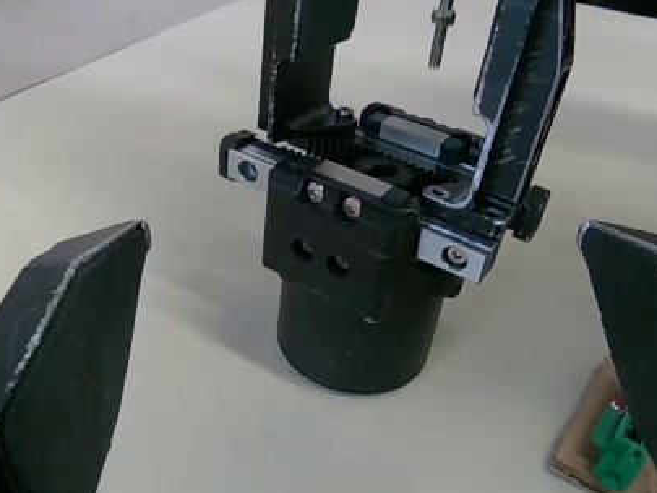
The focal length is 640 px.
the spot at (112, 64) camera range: 360 millimeters
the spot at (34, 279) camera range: 74 millimeters
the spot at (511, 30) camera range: 124 millimeters
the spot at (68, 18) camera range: 413 millimeters
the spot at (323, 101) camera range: 176 millimeters
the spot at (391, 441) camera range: 173 millimeters
